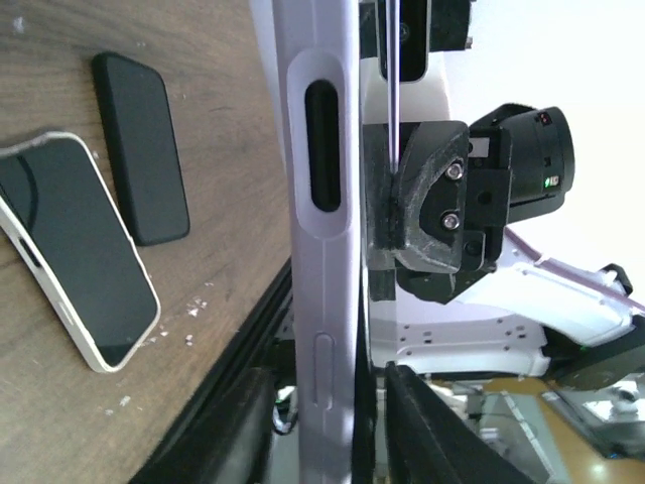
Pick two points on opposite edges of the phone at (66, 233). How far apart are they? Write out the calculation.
Real size ~ 15.3 cm
Opposite edges: (23, 144), (128, 359)
Size in the image = sqrt((128 - 23)**2 + (359 - 144)**2) = 239 px
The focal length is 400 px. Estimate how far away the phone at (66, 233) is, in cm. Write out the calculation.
Distance = focal length * real size / size in the image = 400 * 15.3 / 239 = 25.6 cm
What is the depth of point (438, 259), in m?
0.158
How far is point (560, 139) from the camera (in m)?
0.234
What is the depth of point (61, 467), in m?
0.234
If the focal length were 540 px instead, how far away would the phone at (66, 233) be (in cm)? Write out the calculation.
Distance = focal length * real size / size in the image = 540 * 15.3 / 239 = 34.6 cm
